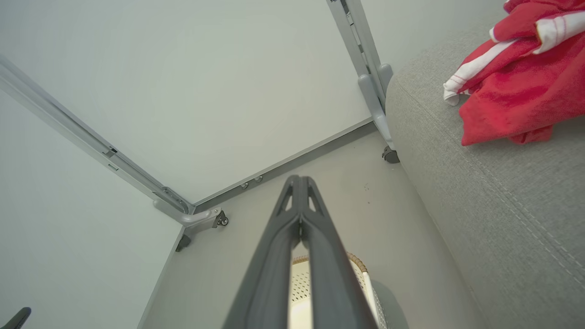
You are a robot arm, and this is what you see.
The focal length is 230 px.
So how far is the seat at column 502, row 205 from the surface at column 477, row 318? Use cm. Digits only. 32.0
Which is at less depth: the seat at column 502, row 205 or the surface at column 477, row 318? seat at column 502, row 205
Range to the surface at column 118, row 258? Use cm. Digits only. 73.6
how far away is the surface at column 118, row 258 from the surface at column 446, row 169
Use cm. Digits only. 95.6
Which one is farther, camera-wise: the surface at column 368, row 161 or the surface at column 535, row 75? surface at column 368, row 161
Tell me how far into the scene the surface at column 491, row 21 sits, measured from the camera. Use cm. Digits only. 33.5
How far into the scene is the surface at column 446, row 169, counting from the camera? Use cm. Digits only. 27.5
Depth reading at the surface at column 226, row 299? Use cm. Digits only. 71.2
